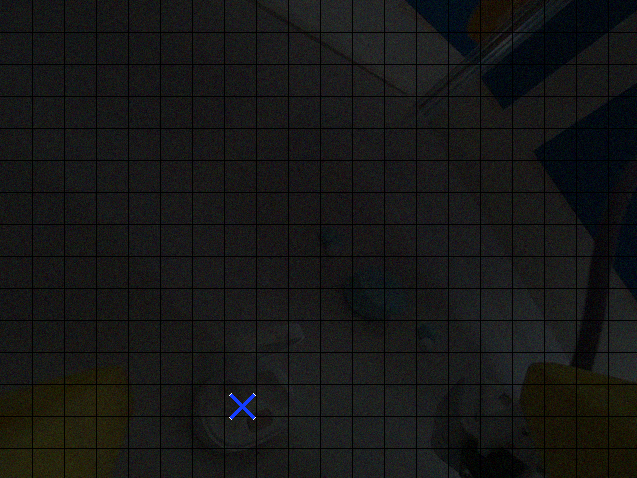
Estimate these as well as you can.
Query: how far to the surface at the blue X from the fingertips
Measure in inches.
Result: 5.0 inches
